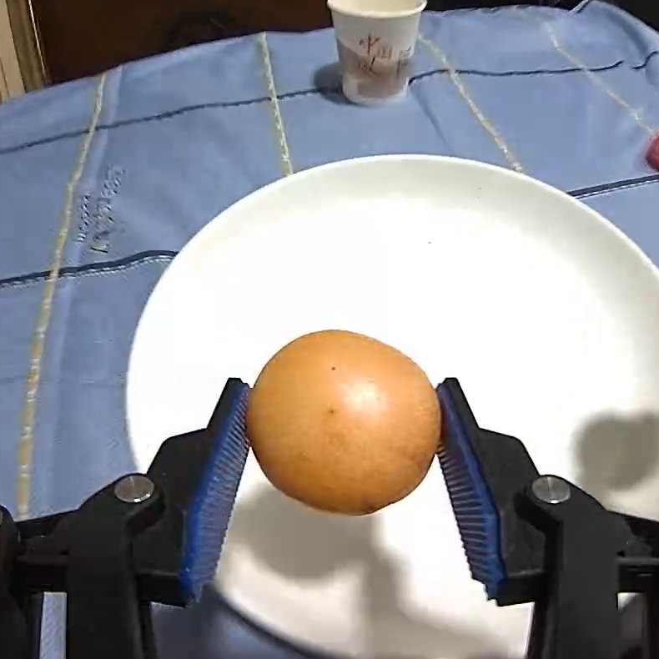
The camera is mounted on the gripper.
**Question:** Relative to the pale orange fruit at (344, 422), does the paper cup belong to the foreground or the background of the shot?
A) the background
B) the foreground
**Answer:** A) the background

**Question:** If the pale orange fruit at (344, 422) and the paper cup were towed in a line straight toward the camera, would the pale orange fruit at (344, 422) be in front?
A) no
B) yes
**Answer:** B) yes

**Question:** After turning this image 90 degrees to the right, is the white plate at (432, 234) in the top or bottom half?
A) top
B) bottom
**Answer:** B) bottom

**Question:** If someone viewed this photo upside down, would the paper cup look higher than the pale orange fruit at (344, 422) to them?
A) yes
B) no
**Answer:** B) no

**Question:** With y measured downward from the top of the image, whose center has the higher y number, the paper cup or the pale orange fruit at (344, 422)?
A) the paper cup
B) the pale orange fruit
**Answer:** B) the pale orange fruit

